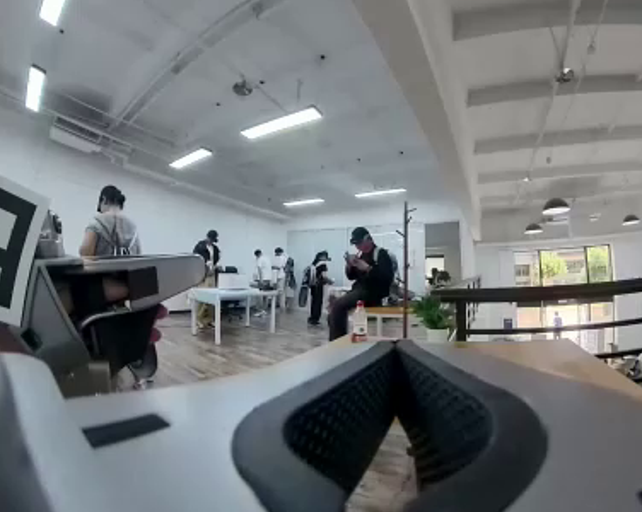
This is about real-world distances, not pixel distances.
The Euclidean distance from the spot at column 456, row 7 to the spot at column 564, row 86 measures 228 centimetres.
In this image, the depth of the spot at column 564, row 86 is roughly 216 centimetres.
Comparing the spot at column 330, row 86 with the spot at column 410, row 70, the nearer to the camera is the spot at column 410, row 70.
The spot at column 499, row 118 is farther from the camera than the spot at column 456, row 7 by 172 centimetres.
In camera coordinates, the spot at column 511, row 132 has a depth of 368 centimetres.
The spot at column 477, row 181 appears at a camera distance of 548 centimetres.
